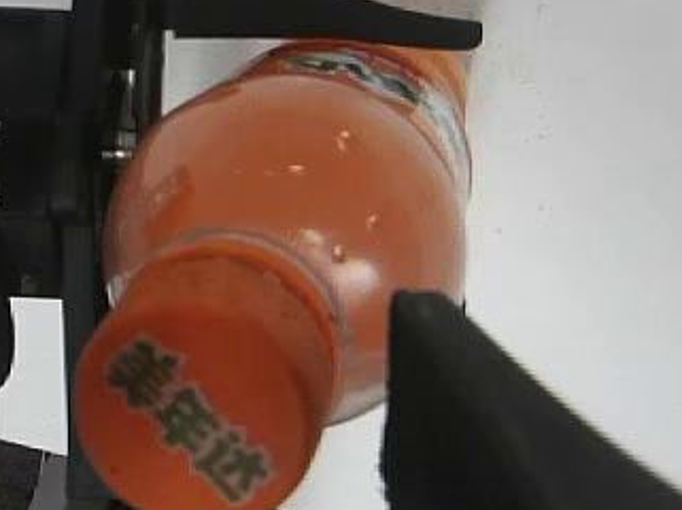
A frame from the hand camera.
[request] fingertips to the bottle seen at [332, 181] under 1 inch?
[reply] No
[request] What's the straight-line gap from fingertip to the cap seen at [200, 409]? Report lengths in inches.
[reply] 0.3 inches
